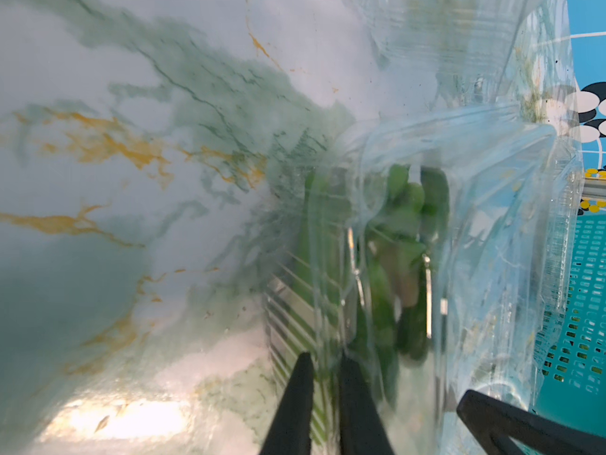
**Question:** gripper has to go right for the teal basket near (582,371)? Reply YES or NO.
**Answer:** YES.

**Question:** The teal basket relative to the end effector axis, up/down, as seen from the wrist camera? Report lengths in millimeters.
**Answer:** Down by 205 millimetres.

**Question:** At what distance from the camera does the teal basket appear? Report lengths in millimeters.
**Answer:** About 315 millimetres.

